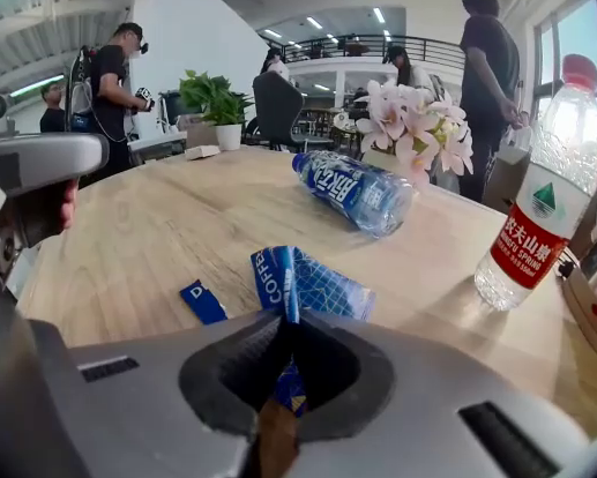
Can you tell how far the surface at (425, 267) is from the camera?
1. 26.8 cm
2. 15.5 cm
2. 15.5 cm

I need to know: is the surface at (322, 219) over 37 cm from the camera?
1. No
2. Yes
1. No

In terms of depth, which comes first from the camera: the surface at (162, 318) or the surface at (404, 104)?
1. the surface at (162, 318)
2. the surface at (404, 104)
1. the surface at (162, 318)

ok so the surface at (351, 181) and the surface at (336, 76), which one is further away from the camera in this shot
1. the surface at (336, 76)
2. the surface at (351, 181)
1. the surface at (336, 76)

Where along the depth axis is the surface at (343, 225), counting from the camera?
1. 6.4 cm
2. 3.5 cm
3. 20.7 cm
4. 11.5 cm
3. 20.7 cm

